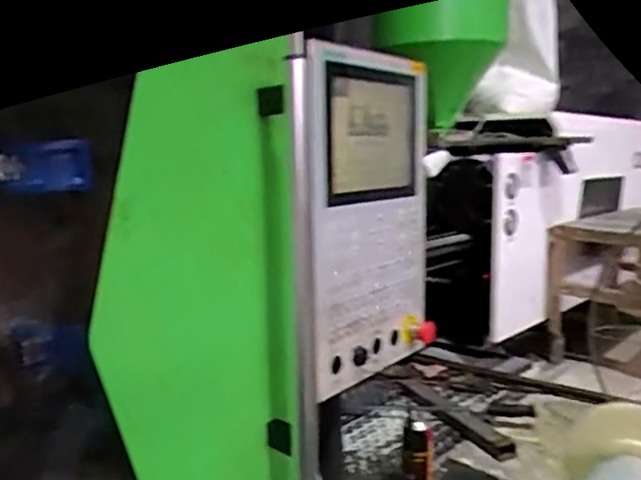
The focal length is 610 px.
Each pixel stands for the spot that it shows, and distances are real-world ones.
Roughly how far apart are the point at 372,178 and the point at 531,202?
108.8 centimetres

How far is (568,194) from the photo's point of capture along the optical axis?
1.936m

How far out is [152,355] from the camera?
0.686 metres

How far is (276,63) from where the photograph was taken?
0.738 m

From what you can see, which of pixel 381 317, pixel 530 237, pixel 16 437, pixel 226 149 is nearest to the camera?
pixel 226 149

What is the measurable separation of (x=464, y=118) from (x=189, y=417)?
1.506m

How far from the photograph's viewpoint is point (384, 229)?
0.886 m

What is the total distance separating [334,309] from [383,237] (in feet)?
0.429

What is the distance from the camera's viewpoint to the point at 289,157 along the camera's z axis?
0.686 meters

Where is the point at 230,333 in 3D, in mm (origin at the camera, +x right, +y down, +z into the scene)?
(-112, 116, 761)

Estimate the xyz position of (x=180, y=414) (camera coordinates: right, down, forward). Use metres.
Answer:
(-0.168, 0.210, 0.734)

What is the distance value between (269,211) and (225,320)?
149 mm

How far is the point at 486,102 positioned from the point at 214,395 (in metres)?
1.793

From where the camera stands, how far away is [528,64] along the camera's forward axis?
2335 mm

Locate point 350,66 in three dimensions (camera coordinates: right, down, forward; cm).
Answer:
(3.9, -22.8, 80.1)

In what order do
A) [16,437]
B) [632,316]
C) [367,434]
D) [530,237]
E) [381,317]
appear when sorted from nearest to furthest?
[381,317], [16,437], [367,434], [530,237], [632,316]

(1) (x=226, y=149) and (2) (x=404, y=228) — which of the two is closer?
(1) (x=226, y=149)

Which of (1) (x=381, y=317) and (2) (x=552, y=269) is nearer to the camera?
(1) (x=381, y=317)

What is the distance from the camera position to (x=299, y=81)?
63.7cm

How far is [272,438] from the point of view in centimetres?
74.1

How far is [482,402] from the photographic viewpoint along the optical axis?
176.4cm

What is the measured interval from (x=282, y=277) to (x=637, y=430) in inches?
16.73

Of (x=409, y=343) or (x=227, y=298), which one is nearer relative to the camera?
(x=227, y=298)
